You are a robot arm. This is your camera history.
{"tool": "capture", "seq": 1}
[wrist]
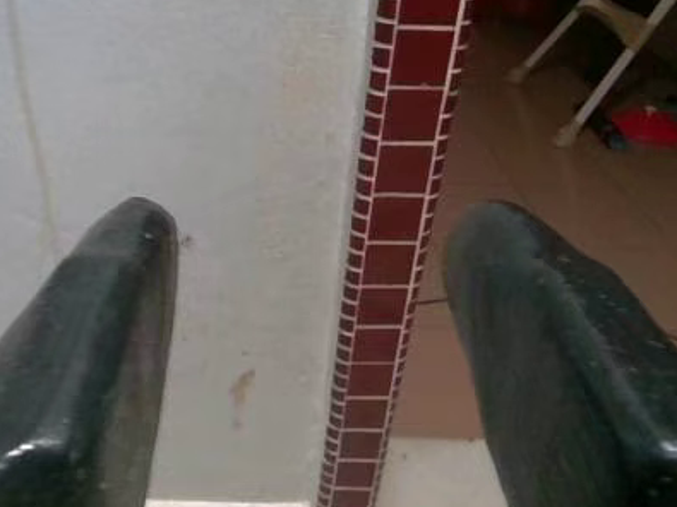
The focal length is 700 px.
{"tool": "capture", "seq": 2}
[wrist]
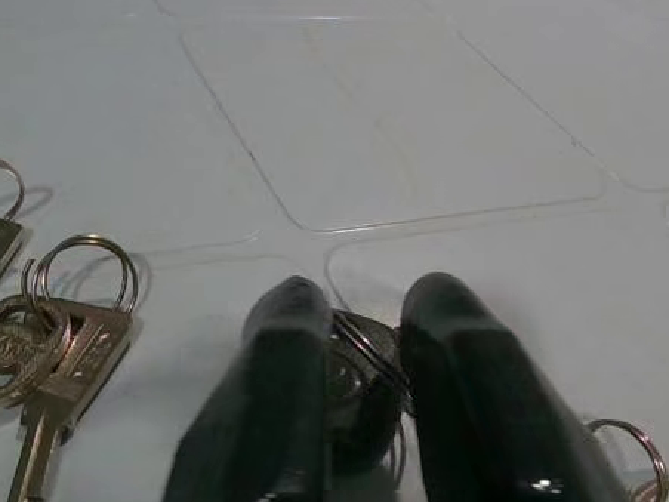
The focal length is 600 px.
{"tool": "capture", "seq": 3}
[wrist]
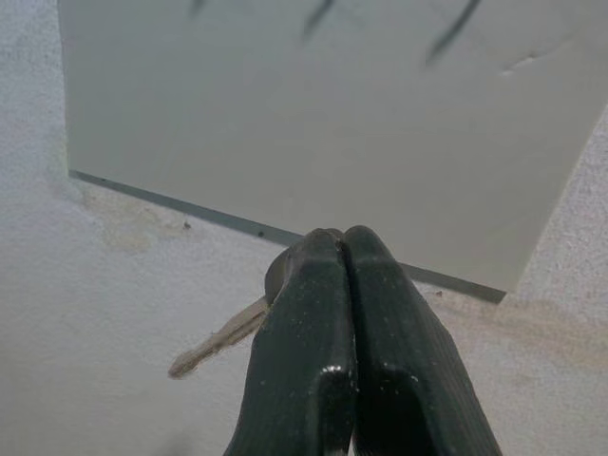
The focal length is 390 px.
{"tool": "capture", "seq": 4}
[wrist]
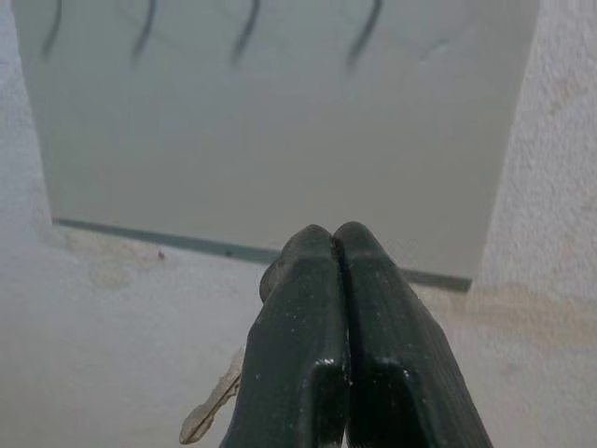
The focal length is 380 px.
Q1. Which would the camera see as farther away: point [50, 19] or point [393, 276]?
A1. Point [50, 19] is the more distant one.

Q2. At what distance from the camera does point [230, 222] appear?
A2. About 23.2cm.

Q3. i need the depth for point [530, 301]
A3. The camera is 19.9cm from point [530, 301].

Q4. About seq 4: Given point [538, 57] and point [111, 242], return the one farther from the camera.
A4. It's point [111, 242].

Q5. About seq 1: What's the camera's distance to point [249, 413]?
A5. Estimated at 78.6cm.

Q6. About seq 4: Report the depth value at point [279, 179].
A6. It's about 21.3cm away.

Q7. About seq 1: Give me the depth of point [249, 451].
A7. It's 81.9cm away.

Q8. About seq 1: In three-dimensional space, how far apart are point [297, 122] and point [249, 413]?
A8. 35.6cm

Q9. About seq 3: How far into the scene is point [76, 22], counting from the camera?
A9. Roughly 21.8cm from the viewpoint.

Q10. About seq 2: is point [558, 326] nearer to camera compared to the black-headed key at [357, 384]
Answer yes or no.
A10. no

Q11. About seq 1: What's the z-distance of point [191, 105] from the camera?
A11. Its depth is about 57.8cm.

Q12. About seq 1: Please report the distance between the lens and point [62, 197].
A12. Its depth is about 61.1cm.

